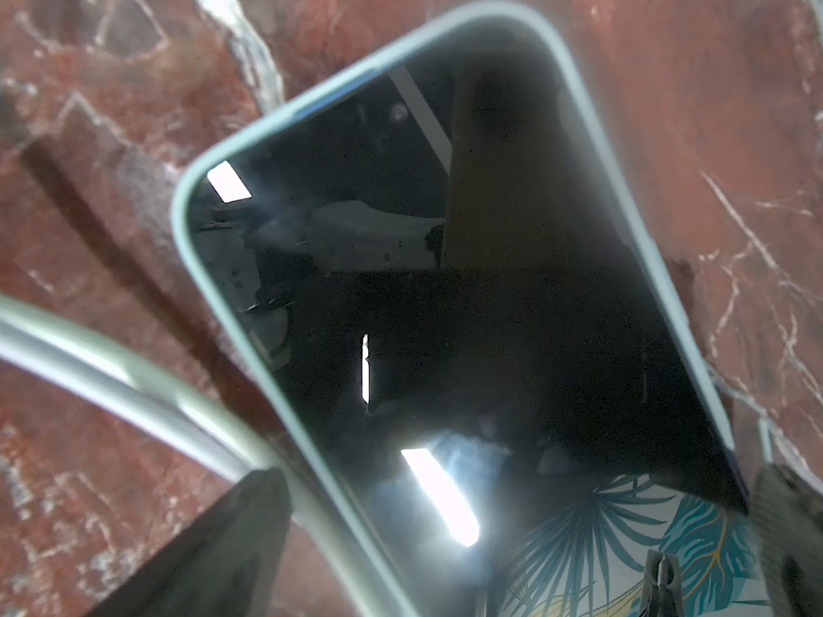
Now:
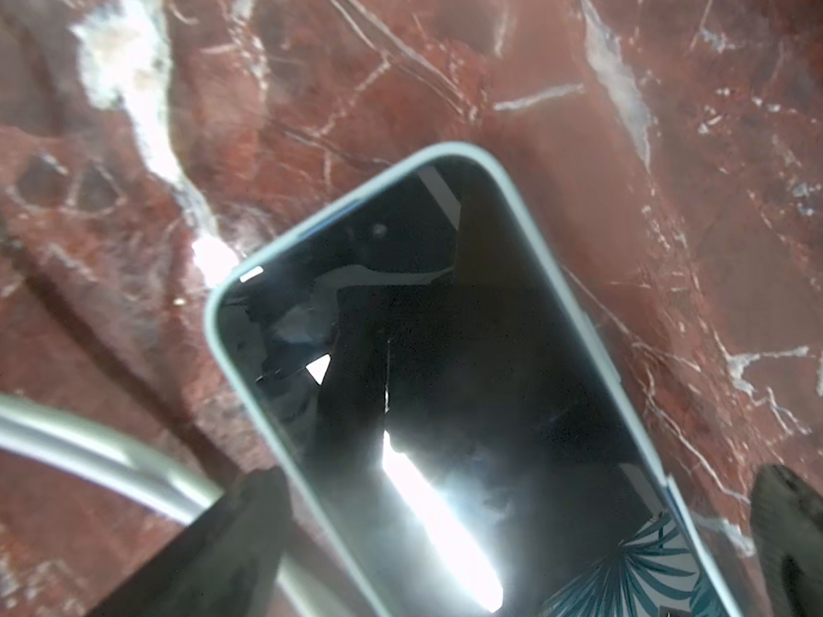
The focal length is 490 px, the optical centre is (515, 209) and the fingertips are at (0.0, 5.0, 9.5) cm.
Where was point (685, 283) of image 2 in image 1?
out of view
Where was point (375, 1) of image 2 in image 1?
out of view
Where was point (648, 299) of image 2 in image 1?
[805, 228]
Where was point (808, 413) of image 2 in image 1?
out of view
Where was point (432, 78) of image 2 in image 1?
out of view
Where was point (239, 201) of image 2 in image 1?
[313, 59]
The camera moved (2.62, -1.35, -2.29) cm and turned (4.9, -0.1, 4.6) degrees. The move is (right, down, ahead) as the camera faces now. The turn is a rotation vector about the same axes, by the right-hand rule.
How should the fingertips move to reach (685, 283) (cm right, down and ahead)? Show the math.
Match in image 1: out of view, so can't triangulate
Depth by eye ≈ 12.1 cm
Right of the camera = (x - centre x) · depth / focal length = (685 - 515) · 12.1 / 490 = 4.2 cm
Down from the camera = (y - centre y) · depth / focal length = (283 - 209) · 12.1 / 490 = 1.8 cm
Offset = (right, down, depth) - fingertips = (4.2, 1.8, 12.1) - (0.0, 5.0, 9.5) = (4.2, -3.2, 2.6) cm
Between the fingers? no
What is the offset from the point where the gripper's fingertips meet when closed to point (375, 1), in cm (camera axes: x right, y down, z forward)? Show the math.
Match in image 1: out of view, so can't triangulate
Depth by eye ≈ 11.2 cm
Right of the camera ≈ -3.2 cm
Down from the camera ≈ -4.5 cm
Offset = (right, down, depth) - fingertips = (-3.2, -4.5, 11.2) - (0.0, 5.0, 9.5) = (-3.2, -9.5, 1.7) cm
Between the fingers? no
